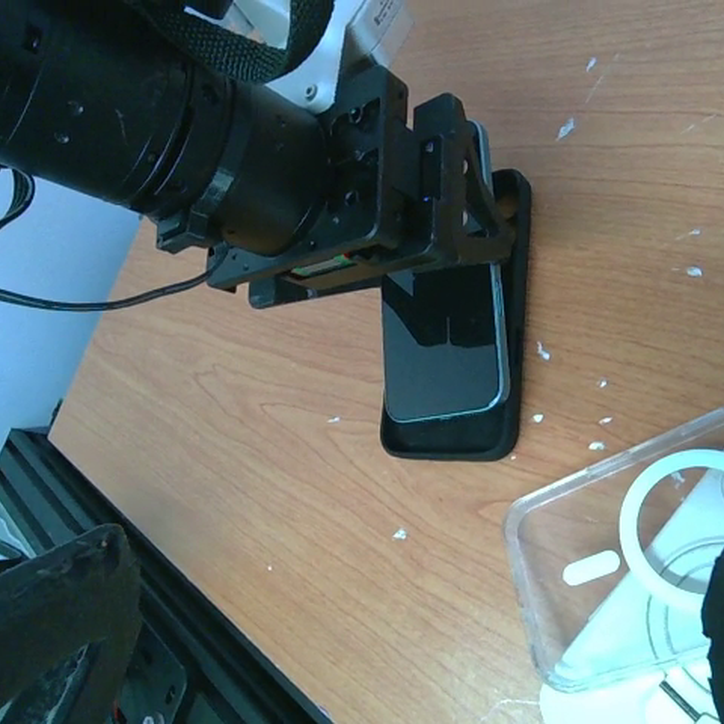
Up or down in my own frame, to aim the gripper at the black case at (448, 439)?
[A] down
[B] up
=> A
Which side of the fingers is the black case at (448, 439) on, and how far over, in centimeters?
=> right by 1.2 centimeters
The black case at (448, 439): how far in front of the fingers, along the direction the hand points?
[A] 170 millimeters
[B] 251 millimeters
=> A
